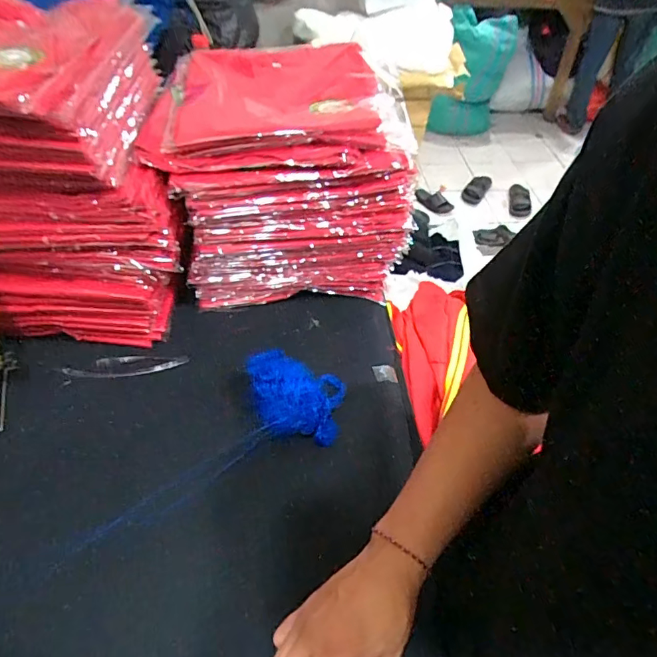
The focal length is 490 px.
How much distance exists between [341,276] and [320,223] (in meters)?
0.101

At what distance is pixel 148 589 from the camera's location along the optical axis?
0.564m

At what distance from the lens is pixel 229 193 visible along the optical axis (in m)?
0.588

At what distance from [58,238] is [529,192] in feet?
8.058

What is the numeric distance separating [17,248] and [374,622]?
0.556 m

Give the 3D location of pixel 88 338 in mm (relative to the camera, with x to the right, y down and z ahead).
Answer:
(-323, 13, 656)

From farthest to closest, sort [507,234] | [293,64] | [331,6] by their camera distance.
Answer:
[507,234] → [331,6] → [293,64]

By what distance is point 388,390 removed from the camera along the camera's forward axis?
0.644 m

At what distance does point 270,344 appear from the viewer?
66.2cm

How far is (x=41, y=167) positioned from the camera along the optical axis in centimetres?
51.2

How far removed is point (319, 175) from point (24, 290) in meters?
0.390

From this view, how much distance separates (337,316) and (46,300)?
381mm

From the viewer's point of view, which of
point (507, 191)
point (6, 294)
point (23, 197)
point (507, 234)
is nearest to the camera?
point (23, 197)

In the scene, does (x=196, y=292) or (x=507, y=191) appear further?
(x=507, y=191)

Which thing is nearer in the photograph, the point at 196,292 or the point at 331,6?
the point at 196,292

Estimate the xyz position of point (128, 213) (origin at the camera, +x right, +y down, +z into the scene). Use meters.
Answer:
(-0.228, -0.132, 0.557)

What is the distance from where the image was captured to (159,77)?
0.704 meters

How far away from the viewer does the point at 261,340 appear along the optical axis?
0.664 m

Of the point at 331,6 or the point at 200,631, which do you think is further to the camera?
the point at 331,6

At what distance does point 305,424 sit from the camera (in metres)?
0.577

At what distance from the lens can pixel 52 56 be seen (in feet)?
1.723

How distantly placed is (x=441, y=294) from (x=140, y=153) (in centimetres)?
67.5

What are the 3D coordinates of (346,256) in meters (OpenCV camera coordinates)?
(0.025, -0.101, 0.678)
